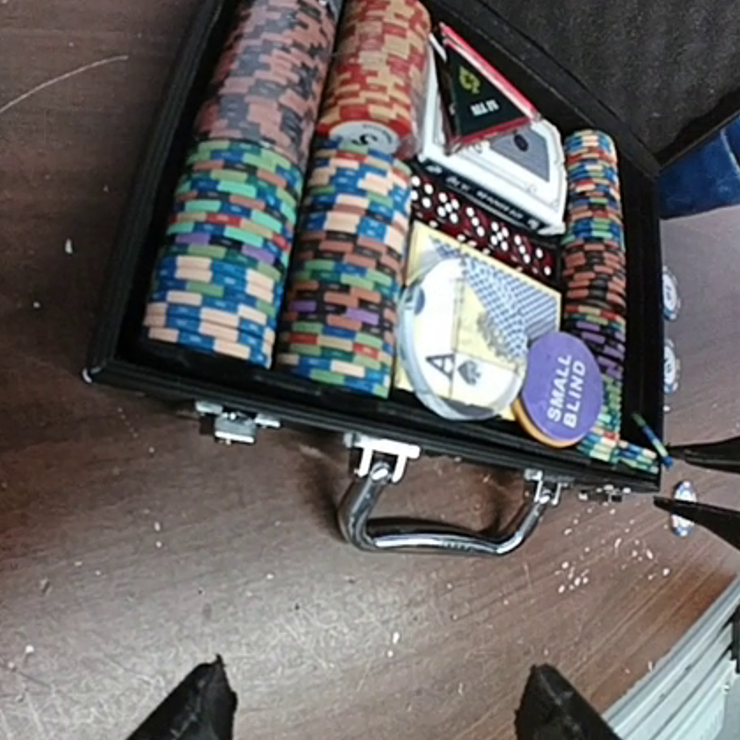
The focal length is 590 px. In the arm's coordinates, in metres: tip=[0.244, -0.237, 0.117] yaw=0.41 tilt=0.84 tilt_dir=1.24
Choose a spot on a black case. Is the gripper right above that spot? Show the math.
Black case: at (649, 46)
Going straight down, the gripper lands at: (176, 590)
Error right in the picture ≈ 0.208 m
Error up in the picture ≈ 0.270 m
Picture right, in the arm's axes = (cos(yaw), sin(yaw)) = (cos(0.41), sin(0.41)) = (0.917, 0.399)
Picture up, in the arm's axes = (-sin(yaw), cos(yaw)) = (-0.399, 0.917)
Move = error right × picture right + error up × picture up = 0.208 × (0.917, 0.399) + 0.270 × (-0.399, 0.917) = (0.083, 0.331) m
Goal = tip + move = (0.244, -0.237) + (0.083, 0.331) = (0.327, 0.094) m
Distance to move = √(0.083² + 0.331²) = 0.341 m
Lined up (within 0.02 m)? 0.341 ≥ 0.02, so no
